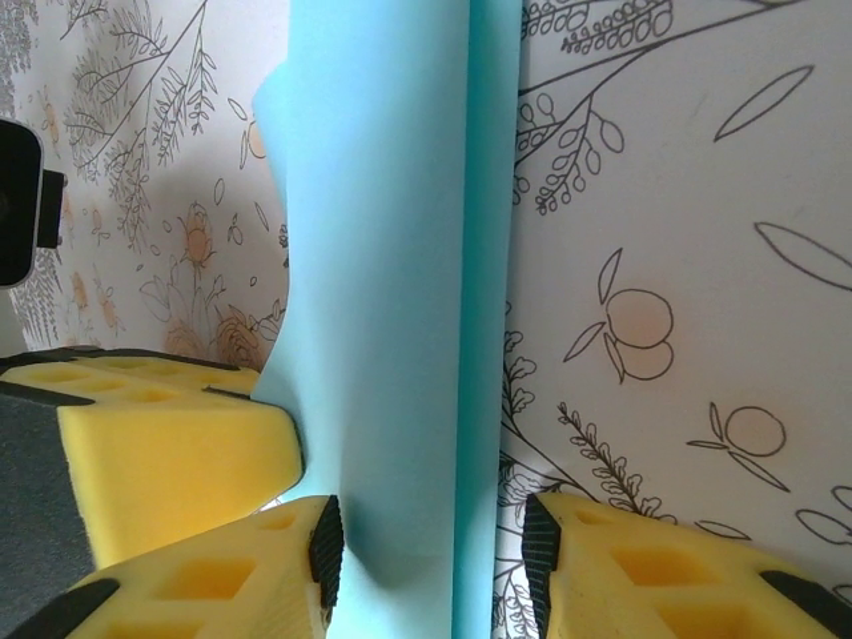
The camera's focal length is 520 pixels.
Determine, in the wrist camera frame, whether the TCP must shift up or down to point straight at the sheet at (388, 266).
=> up
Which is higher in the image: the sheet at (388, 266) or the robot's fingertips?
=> the sheet at (388, 266)
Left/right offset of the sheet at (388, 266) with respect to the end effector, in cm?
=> 0.8 centimeters to the left
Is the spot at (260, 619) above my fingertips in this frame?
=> no
